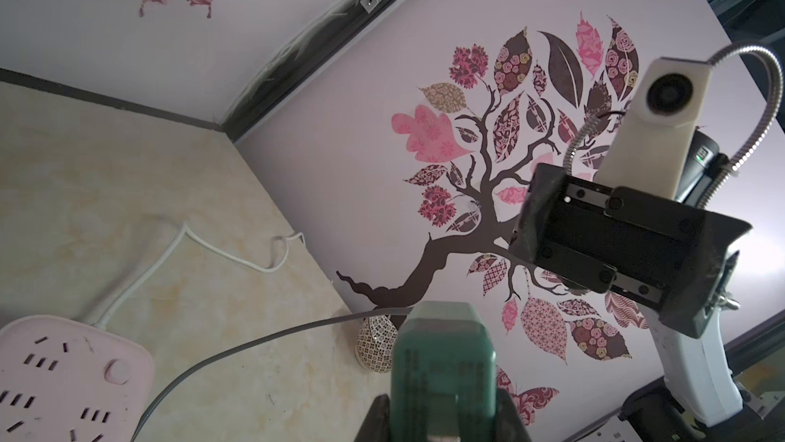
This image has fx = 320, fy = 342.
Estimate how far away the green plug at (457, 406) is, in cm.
7.8
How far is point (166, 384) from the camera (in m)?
0.30
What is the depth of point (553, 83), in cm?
67.8
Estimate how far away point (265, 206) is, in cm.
63.5
